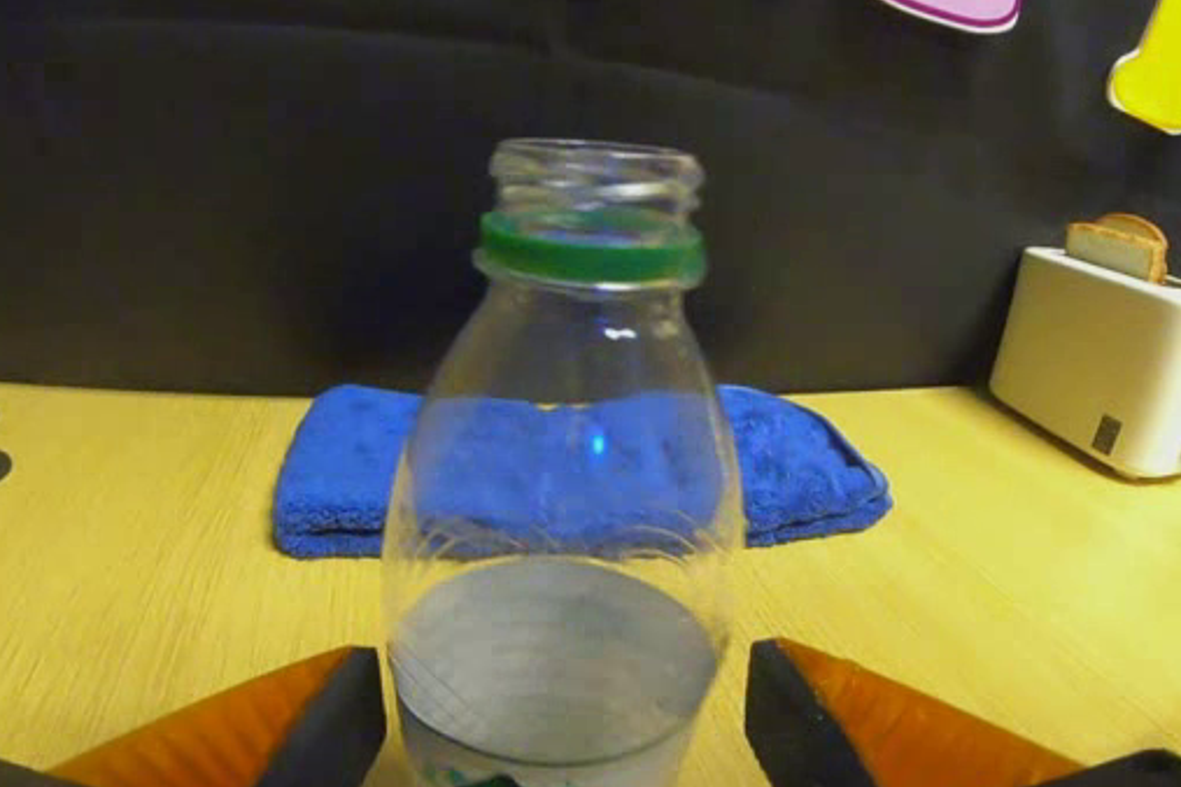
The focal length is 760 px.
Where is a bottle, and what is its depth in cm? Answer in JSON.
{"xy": [560, 541], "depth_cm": 10.0}
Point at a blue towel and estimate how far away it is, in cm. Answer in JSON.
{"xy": [809, 483], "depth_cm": 39.9}
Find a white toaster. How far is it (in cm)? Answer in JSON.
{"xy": [1119, 343], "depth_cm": 48.6}
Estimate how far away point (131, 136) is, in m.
0.343
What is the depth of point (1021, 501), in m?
0.440
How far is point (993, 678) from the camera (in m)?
0.268
